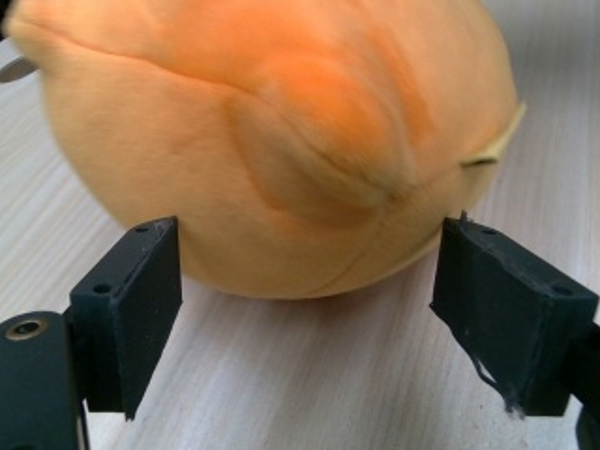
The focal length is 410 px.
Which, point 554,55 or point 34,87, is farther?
point 34,87

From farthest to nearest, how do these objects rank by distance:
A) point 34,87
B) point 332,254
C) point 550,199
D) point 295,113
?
point 34,87, point 550,199, point 332,254, point 295,113

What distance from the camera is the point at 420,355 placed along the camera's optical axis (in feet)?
0.426

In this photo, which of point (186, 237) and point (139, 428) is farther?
point (139, 428)

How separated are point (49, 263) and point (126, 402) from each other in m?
0.144

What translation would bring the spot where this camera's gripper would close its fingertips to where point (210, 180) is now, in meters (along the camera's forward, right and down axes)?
(-0.017, -0.024, -0.018)

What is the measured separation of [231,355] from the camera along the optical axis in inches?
5.50

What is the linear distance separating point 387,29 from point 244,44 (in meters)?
0.033

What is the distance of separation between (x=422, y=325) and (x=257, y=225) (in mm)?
67

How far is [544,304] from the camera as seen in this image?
0.221 feet

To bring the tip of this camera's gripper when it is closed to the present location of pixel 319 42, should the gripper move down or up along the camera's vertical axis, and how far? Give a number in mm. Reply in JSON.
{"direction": "up", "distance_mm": 48}

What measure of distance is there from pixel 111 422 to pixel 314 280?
85 mm

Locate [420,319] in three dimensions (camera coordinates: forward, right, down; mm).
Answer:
(137, 40, 31)

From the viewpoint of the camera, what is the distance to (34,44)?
0.087 metres

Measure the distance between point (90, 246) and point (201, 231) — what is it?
114mm

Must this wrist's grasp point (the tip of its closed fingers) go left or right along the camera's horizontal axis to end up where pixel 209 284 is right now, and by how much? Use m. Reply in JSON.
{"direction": "left", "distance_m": 0.029}

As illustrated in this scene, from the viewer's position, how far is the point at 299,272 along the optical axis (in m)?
0.115

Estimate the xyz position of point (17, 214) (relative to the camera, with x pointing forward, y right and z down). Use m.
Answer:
(0.209, -0.153, -0.006)

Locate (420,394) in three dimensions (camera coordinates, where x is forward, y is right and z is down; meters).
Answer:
(0.123, 0.036, 0.050)

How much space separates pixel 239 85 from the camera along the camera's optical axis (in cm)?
9.4

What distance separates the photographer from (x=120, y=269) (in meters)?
0.074

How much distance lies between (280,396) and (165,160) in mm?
82

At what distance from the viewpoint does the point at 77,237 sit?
190 millimetres

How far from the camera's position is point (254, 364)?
137mm

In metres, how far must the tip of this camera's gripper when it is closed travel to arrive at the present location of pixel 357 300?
0.041

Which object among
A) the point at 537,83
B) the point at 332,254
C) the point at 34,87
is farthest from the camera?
the point at 34,87

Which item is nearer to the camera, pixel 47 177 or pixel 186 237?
pixel 186 237
